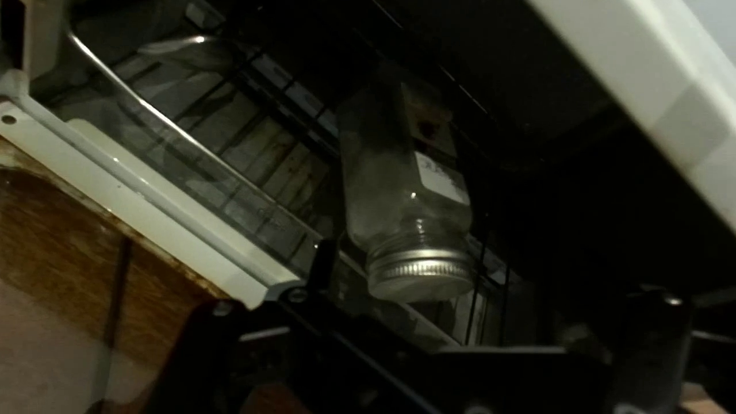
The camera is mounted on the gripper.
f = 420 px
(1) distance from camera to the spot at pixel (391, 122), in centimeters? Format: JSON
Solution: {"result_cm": 19.8}
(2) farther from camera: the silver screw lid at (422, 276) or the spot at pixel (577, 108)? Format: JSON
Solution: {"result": "spot at pixel (577, 108)"}
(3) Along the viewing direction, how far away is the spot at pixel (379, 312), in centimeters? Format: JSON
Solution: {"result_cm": 23.6}
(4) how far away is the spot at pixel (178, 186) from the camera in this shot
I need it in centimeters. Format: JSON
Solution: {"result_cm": 19.9}
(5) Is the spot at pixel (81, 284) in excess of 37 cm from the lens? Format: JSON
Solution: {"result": false}
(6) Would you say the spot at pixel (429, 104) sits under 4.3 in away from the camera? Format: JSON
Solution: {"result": false}
